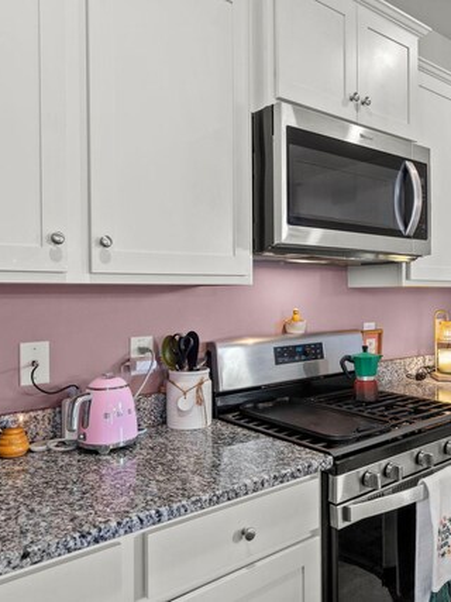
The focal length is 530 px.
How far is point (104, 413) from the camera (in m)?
1.345
